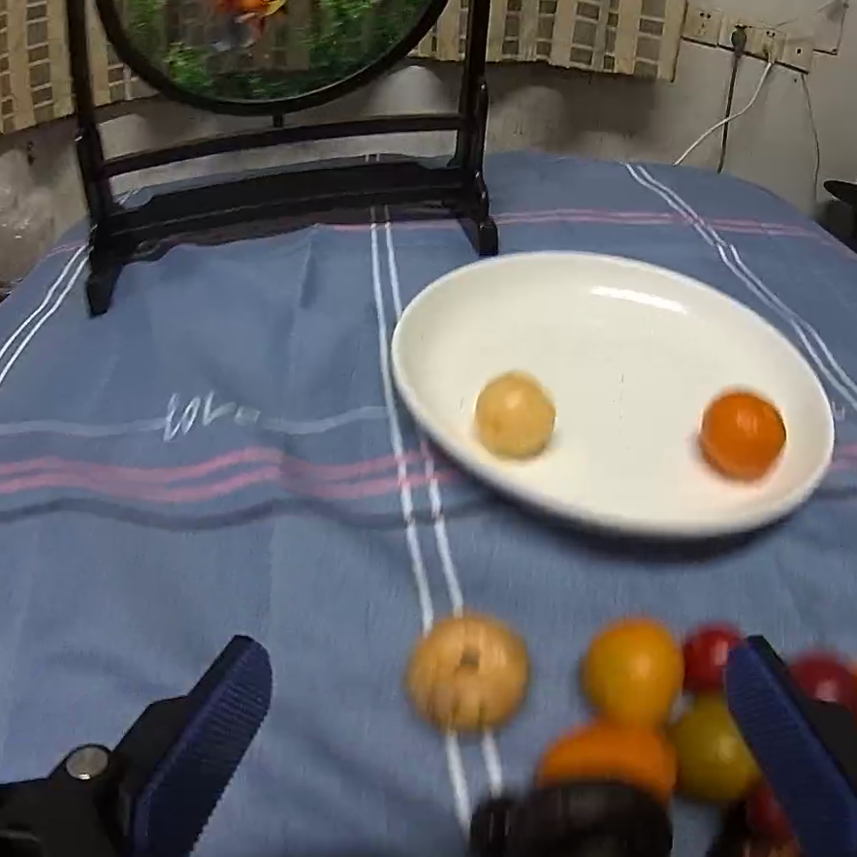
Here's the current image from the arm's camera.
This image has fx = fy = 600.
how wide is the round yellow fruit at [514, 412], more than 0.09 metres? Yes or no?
no
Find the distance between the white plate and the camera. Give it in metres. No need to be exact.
0.38 metres
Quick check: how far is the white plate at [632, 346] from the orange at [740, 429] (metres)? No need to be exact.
0.12 metres
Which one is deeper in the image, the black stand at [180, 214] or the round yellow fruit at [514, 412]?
the black stand
